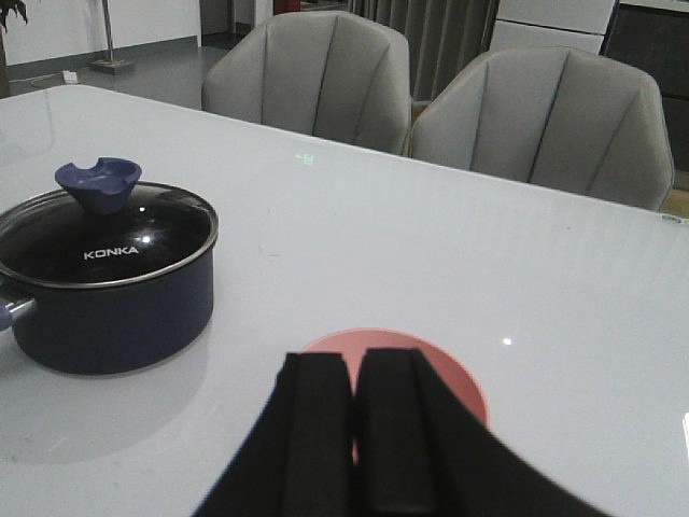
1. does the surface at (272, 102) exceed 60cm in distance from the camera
yes
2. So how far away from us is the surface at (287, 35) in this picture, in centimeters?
approx. 119.3cm
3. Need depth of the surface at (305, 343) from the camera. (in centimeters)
approx. 46.8cm
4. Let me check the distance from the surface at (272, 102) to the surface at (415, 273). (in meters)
approx. 0.778m
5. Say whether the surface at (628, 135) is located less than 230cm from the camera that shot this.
yes
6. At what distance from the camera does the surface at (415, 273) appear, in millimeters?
approx. 585mm
